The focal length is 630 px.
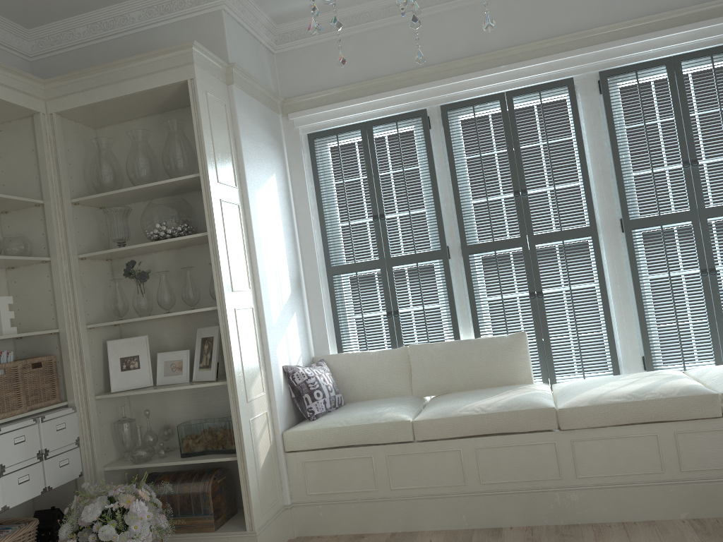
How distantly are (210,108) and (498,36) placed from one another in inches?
78.2

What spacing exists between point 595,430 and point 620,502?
1.26 feet

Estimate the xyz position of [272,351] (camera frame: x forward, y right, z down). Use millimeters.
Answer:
(3741, -529, 479)

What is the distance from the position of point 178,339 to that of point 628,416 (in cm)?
257

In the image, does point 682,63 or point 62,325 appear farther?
point 682,63

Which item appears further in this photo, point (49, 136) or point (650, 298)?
point (650, 298)

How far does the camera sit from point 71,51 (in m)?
4.04

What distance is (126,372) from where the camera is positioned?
3.66 m

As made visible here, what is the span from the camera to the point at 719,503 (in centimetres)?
311

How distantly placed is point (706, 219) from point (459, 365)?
1.74m

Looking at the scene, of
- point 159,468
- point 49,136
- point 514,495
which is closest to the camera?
point 514,495

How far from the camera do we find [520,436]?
336 centimetres

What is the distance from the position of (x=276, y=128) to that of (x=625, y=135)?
7.55 feet

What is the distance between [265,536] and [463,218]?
7.64ft

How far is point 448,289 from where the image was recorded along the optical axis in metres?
4.20

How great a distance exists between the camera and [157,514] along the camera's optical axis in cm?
310

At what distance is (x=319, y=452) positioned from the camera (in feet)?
11.9

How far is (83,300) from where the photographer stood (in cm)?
364

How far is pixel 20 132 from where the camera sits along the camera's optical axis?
11.9 feet

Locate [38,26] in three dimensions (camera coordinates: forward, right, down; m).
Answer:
(4.01, -2.07, -1.57)

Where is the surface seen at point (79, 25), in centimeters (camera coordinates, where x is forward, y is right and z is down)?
(399, -180, -157)

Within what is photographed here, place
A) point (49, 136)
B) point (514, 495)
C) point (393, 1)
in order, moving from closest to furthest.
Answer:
point (514, 495)
point (49, 136)
point (393, 1)

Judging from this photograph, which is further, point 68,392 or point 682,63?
point 682,63
